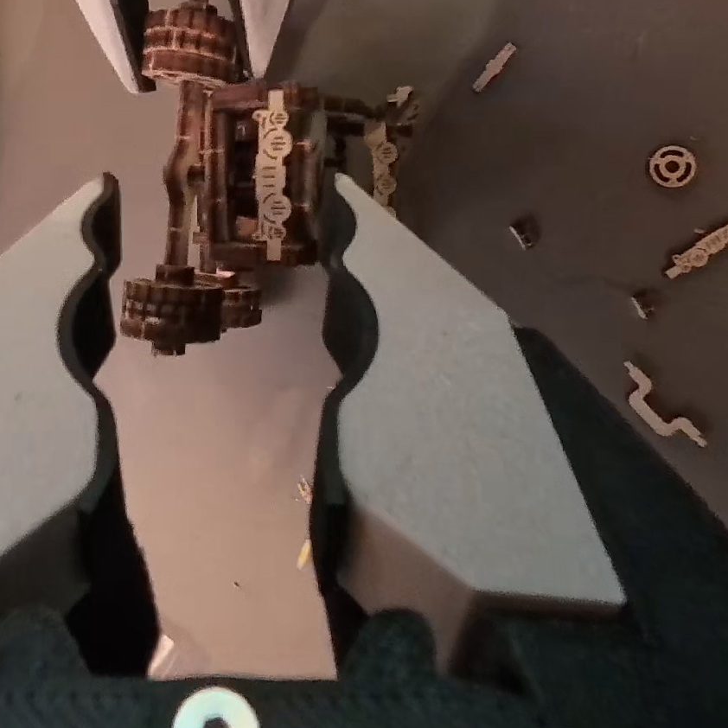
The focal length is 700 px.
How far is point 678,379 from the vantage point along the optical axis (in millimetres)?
245

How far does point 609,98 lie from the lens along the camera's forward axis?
232 mm

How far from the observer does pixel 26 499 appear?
0.07m

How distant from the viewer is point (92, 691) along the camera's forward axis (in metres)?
0.05

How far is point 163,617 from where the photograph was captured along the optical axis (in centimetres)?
25.3

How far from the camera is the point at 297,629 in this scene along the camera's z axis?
0.26 metres

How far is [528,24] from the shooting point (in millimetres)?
227
